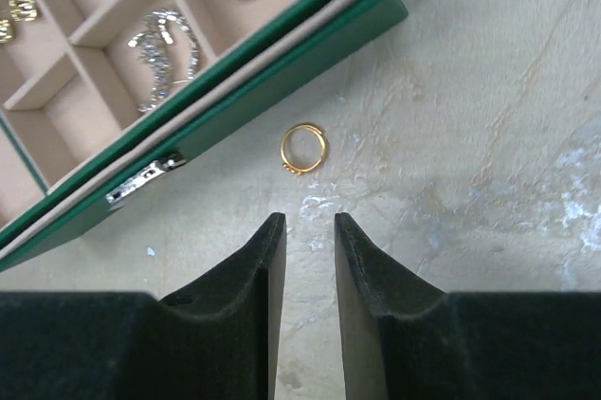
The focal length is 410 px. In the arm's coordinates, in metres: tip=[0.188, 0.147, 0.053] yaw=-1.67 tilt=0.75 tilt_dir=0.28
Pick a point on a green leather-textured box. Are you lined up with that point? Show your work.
Green leather-textured box: at (33, 151)
Spot straight below the gripper: (343, 191)
Gap right in the image: about -0.118 m
Gap up in the image: about 0.022 m
Image right, in the arm's axes = (cos(yaw), sin(yaw)) = (cos(-1.67), sin(-1.67)) = (-0.099, -0.995)
Image up, in the arm's axes = (-sin(yaw), cos(yaw)) = (0.995, -0.099)
Move = gap right * image right + gap up * image up = -0.118 * (-0.099, -0.995) + 0.022 * (0.995, -0.099) = (0.034, 0.115) m
New position = tip + move = (0.188, 0.147) + (0.034, 0.115) = (0.222, 0.262) m
Length of the move = sqrt(0.034^2 + 0.115^2) = 0.120 m
Lined up (within 0.02 m)? 0.120 >= 0.02, so no
